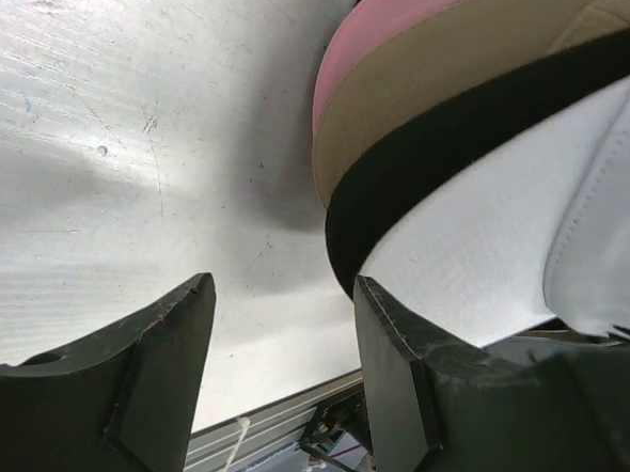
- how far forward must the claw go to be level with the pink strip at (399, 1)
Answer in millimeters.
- about 94 mm
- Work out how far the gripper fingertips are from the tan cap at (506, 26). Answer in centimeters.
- about 11.5 cm
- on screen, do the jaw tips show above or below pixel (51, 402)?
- above
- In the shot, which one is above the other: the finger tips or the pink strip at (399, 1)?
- the pink strip at (399, 1)
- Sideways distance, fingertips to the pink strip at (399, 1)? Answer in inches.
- right by 1.8 in
